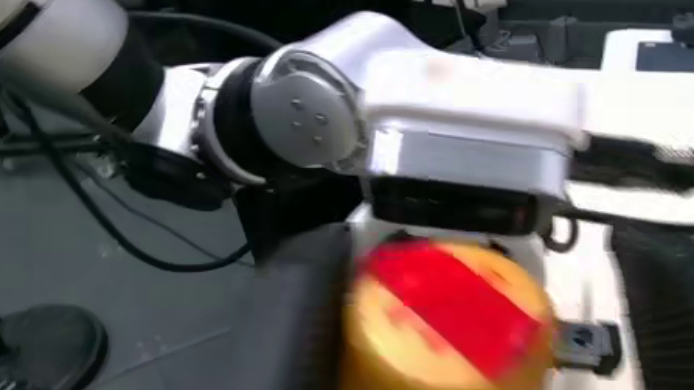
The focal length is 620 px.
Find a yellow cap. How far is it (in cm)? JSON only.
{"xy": [451, 325], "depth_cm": 8.3}
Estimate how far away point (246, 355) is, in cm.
6.5
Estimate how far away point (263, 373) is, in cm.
6.3
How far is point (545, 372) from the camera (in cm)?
8.8
